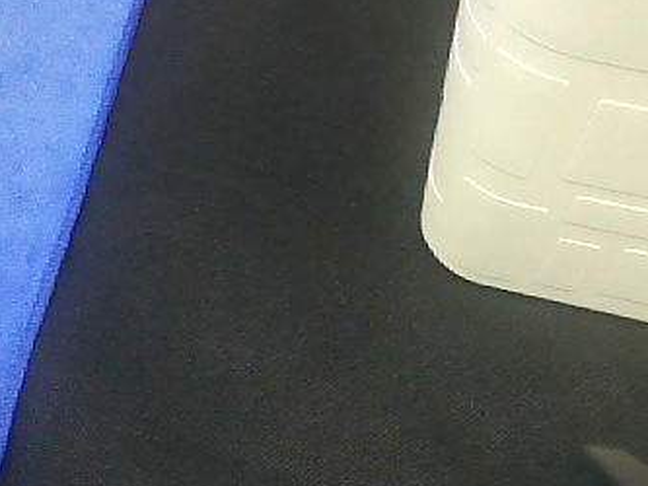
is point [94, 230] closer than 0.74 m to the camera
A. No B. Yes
B
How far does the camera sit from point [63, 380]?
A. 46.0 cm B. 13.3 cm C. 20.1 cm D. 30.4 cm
D
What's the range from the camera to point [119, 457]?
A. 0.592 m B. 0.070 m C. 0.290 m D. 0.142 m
C
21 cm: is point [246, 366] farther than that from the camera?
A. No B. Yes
B
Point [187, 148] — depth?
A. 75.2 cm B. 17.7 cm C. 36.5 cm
C
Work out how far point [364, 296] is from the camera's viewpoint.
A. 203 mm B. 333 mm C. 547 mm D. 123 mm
B
